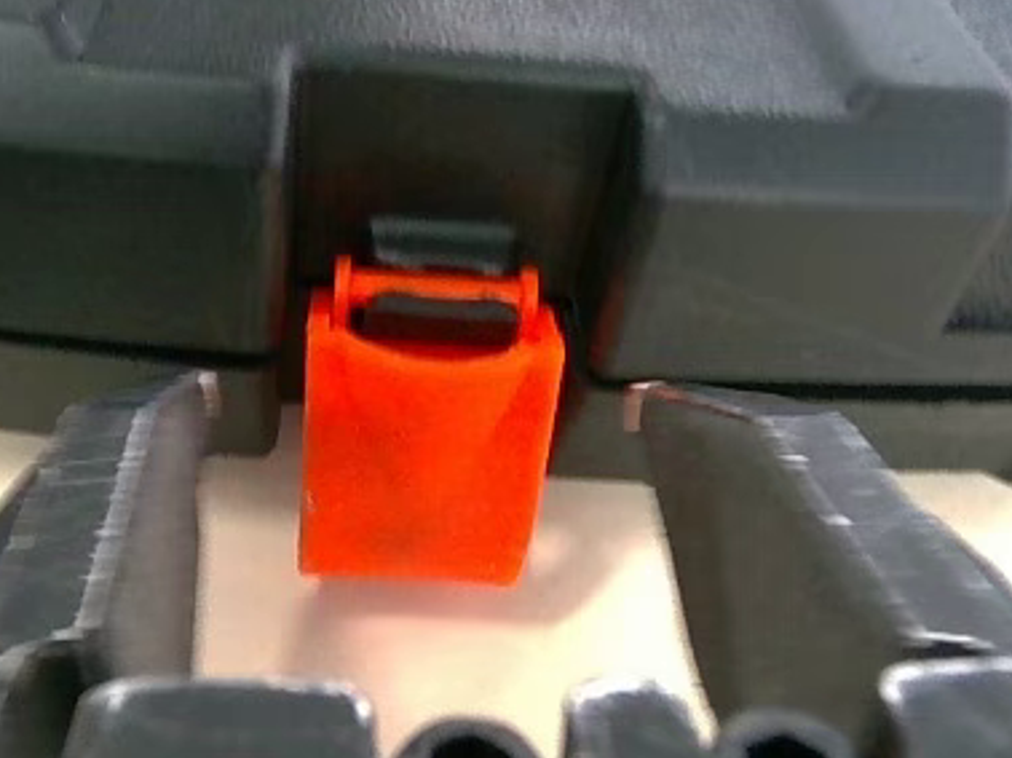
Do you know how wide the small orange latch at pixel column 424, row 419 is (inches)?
1.1 in, roughly.

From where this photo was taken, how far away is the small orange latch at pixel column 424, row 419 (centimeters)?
11.6 cm, roughly.

